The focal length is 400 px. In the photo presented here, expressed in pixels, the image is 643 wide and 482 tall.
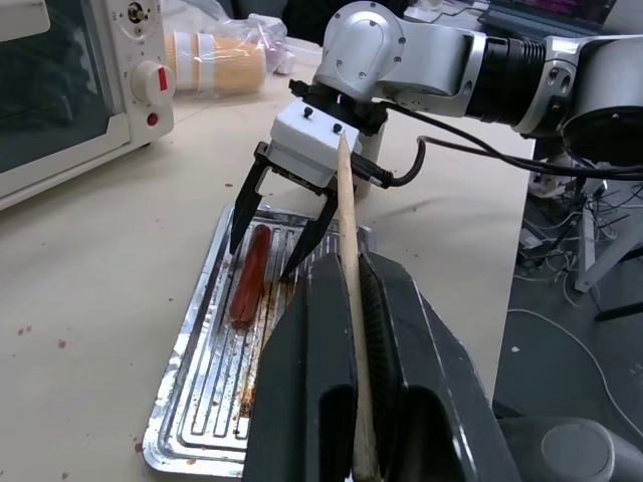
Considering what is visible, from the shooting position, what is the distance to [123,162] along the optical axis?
37.9cm

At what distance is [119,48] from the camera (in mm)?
307

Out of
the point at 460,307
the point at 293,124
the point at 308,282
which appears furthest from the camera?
the point at 460,307

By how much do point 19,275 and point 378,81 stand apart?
0.279 m

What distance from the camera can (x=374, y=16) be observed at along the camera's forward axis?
26.0 centimetres

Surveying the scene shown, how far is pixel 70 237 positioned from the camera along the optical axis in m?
0.301

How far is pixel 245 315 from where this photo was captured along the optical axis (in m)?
0.262

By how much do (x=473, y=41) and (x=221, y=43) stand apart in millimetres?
331

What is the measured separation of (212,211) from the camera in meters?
0.345

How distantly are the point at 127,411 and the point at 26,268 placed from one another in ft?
0.455

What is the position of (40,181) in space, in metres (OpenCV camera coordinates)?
(-0.212, -0.047, 0.298)

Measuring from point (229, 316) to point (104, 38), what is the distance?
0.757 ft

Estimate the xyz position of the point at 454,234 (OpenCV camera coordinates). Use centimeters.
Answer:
(13.3, -0.8, 38.8)

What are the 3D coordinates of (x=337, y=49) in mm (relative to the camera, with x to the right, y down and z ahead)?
(12, -130, 265)

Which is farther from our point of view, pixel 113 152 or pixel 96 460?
pixel 113 152

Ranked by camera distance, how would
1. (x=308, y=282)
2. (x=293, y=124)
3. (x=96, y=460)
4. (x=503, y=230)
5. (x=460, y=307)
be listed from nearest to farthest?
1. (x=308, y=282)
2. (x=96, y=460)
3. (x=293, y=124)
4. (x=460, y=307)
5. (x=503, y=230)

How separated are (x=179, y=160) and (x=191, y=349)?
0.226m

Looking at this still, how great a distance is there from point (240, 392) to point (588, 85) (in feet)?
0.954

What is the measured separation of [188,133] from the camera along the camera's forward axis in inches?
17.29

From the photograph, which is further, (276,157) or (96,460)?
(276,157)

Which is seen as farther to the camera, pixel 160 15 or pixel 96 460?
pixel 160 15

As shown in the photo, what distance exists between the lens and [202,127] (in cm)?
45.6

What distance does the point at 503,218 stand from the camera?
0.425 m
